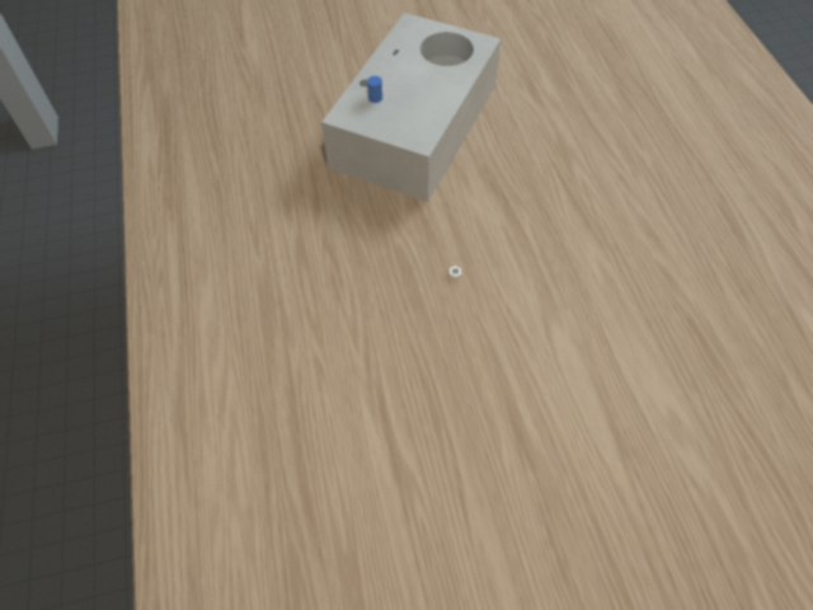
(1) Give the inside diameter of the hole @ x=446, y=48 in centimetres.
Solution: 5.2 centimeters
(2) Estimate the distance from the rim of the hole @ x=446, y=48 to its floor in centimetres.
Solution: 2.7 centimeters
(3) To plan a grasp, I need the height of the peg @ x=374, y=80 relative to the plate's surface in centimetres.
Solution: 2.0 centimeters
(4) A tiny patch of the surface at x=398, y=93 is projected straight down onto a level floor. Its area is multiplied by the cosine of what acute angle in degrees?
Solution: 0 degrees
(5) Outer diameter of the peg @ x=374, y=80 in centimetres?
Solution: 1.3 centimeters
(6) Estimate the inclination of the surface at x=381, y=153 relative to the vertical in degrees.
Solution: 0 degrees
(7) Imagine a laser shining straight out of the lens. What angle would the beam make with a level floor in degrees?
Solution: 57 degrees
